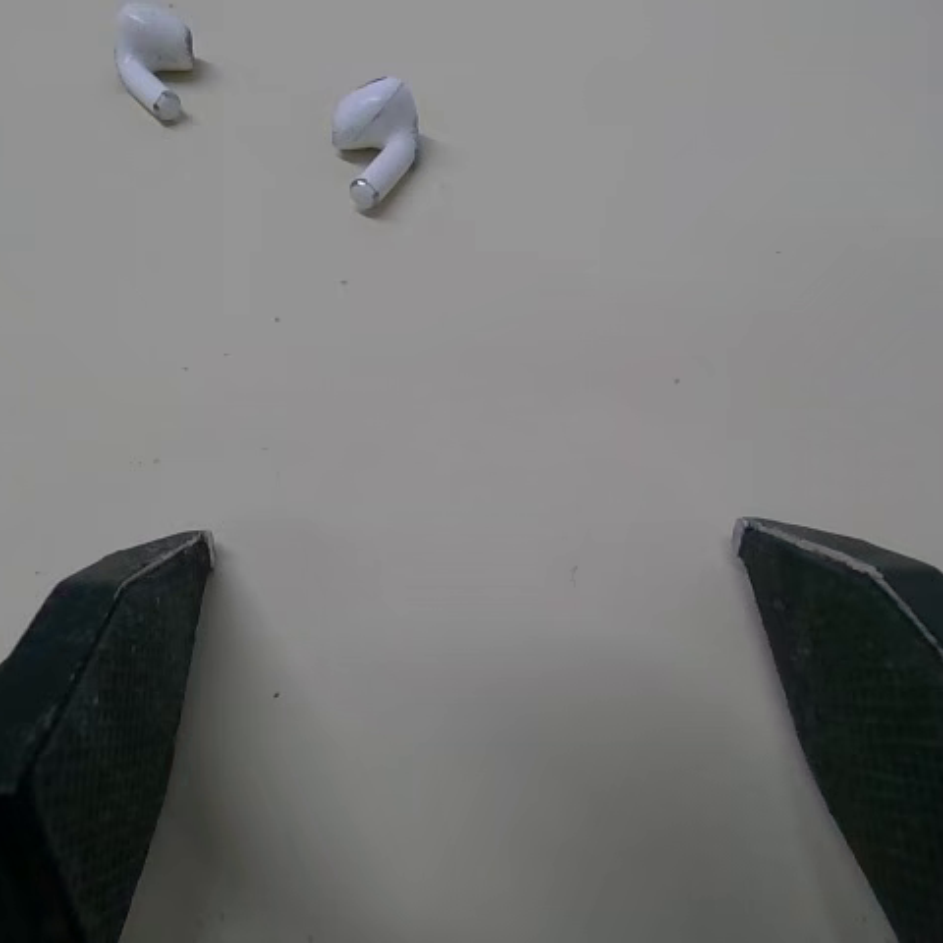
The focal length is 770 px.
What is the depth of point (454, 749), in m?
0.09
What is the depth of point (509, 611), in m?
0.10
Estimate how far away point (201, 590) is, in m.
0.10
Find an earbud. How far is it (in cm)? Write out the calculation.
Location: (376, 116)
Endpoints: (361, 87), (394, 183)
Span in pixels = √((394 - 361)² + (183 - 87)²) = 102 px
Physical span ≈ 1.9 cm
Depth = focal length × physical span / span in pixels = 770 × 1.9 / 102 = 14.3 cm
